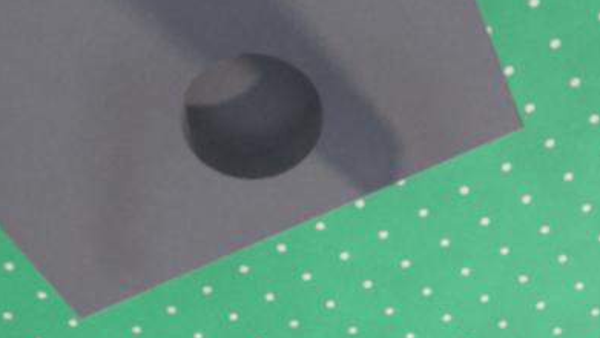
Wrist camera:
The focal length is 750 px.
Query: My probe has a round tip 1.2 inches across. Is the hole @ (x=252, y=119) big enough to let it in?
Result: No.
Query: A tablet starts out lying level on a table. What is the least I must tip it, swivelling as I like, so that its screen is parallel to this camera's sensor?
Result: 32 deg.
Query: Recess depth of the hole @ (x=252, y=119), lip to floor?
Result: 0.3 inches.
